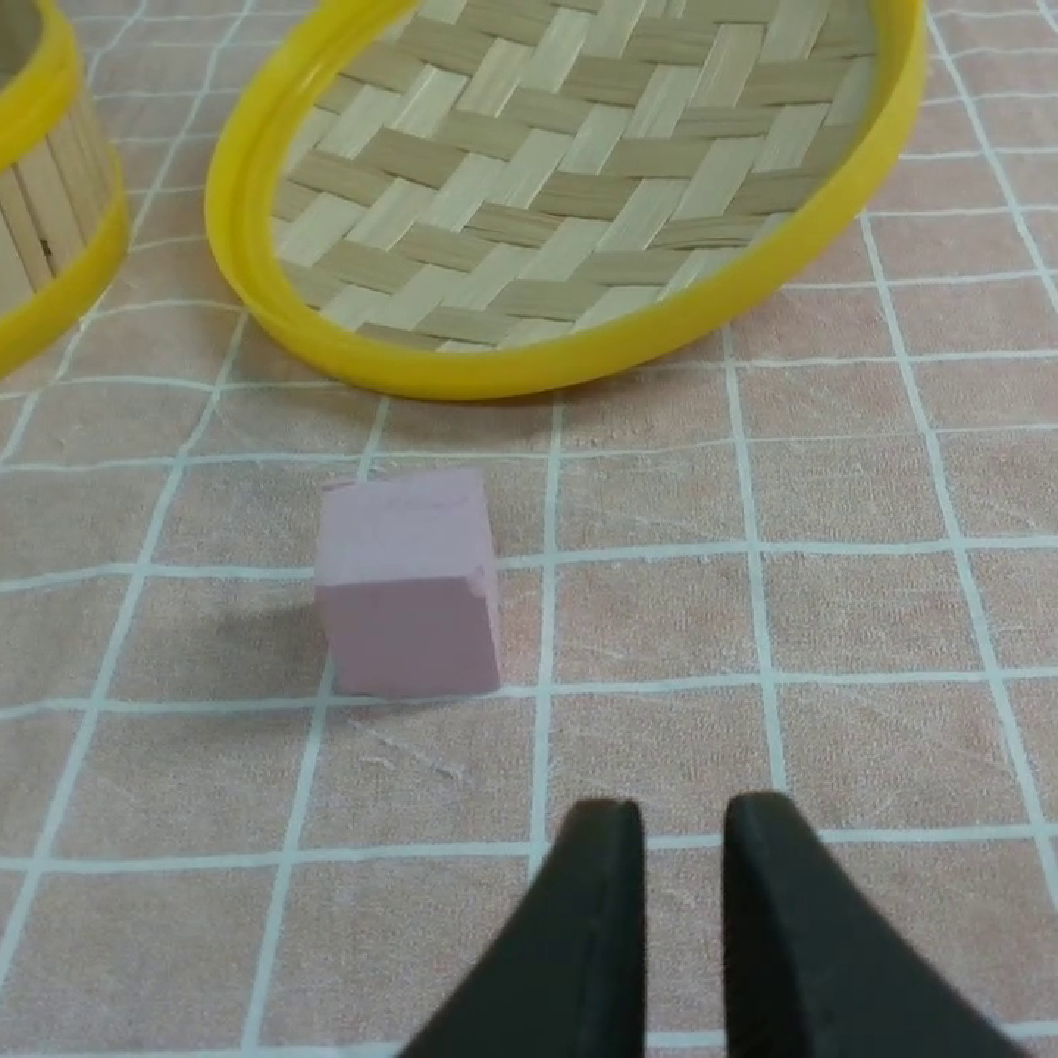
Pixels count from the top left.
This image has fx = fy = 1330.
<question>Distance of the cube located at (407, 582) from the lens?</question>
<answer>Approximately 0.247m.</answer>
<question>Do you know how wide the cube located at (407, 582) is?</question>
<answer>I'd put it at 0.034m.</answer>
